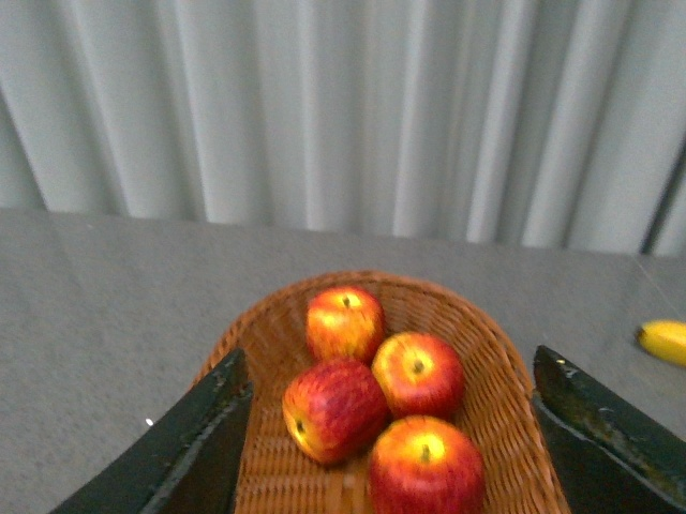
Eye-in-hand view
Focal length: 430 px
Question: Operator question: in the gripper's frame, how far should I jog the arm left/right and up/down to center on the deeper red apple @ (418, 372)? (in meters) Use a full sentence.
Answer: It's 0.046 meters right and 0.150 meters down in the gripper's frame.

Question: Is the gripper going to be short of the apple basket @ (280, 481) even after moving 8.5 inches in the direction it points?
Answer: Nope

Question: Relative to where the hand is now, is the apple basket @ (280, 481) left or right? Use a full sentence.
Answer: To bring the tool in line with the apple basket @ (280, 481), nudge it left.

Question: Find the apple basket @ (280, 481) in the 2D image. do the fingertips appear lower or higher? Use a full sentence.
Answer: In the 2D image, the fingertips appear higher than the apple basket @ (280, 481).

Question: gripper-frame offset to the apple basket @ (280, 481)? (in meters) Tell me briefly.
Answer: Shift 0.052 meters left, 0.211 meters down and 0.104 meters forward.

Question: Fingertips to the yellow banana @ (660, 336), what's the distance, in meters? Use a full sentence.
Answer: Distance from the claw tips to the yellow banana @ (660, 336) is estimated at 0.429 meters.

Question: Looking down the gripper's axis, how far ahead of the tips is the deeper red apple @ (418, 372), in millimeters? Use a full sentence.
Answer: Measured along the approach axis, the fingertips are short of the deeper red apple @ (418, 372) by 148 millimeters.

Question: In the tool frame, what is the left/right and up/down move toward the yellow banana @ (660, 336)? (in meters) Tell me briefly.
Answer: You'd move 0.297 meters right and 0.195 meters down.

